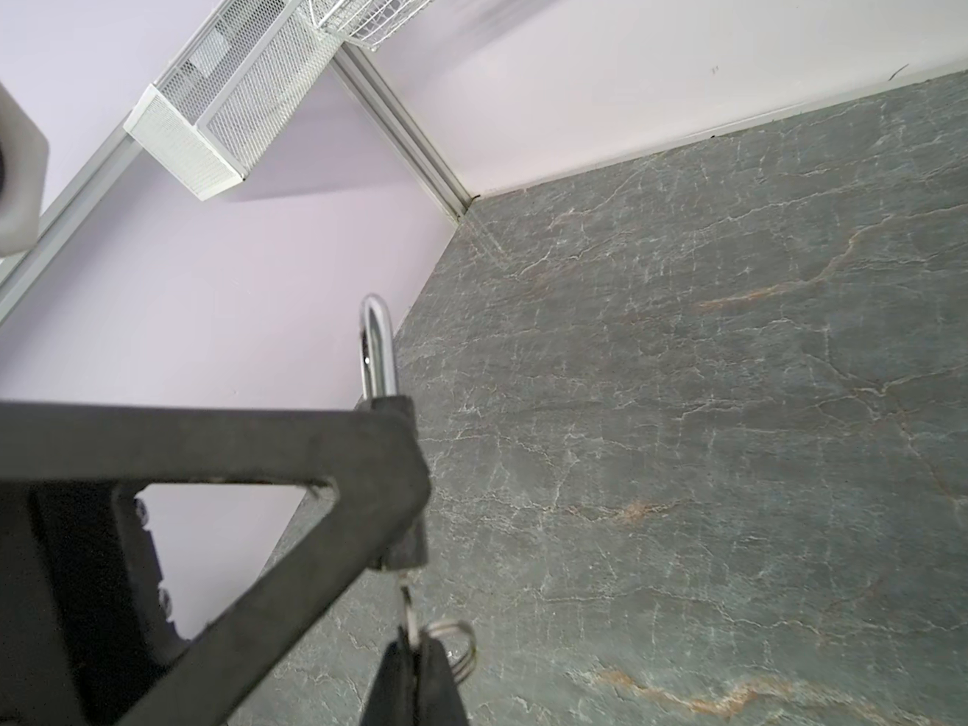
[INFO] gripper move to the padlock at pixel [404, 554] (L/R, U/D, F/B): 0.0 cm to the left / 2.5 cm up / 0.3 cm forward.
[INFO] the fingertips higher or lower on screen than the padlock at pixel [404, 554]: Lower.
